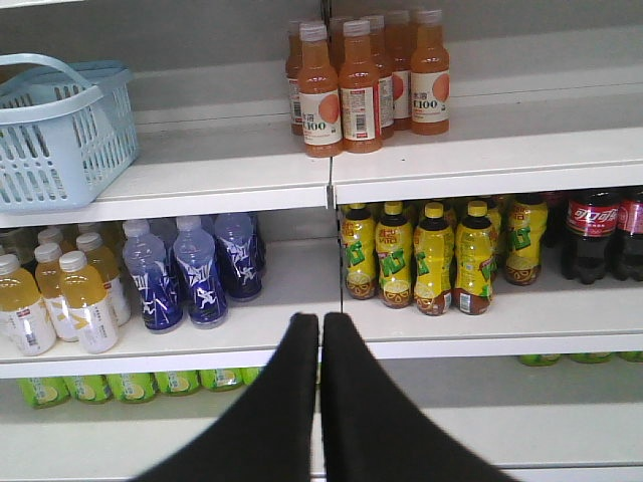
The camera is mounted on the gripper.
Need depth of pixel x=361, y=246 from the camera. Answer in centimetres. Measured from the camera, pixel x=361, y=246 is 89.4 cm away.
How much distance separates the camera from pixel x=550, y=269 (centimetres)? Pixel x=550, y=269 has a depth from the camera of 96.8 cm.
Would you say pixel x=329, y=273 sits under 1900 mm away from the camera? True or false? true
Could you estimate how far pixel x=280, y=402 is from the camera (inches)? The distance from the camera to pixel x=280, y=402 is 3.1 in.
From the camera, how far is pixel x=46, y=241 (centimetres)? Pixel x=46, y=241 appears at a camera distance of 90.1 cm.
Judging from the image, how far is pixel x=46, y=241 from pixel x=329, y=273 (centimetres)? The segment joining pixel x=46, y=241 and pixel x=329, y=273 has a length of 53.5 cm.
